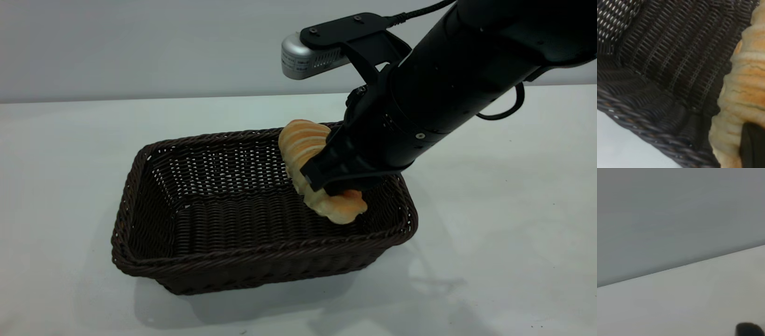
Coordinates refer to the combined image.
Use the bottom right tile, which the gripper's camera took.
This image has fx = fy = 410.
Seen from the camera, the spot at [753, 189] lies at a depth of 800 mm.
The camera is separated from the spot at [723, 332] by 760 mm.
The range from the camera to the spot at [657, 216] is 761 mm.
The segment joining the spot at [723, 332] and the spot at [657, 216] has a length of 245 mm.
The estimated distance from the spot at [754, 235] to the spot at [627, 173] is 363 mm.
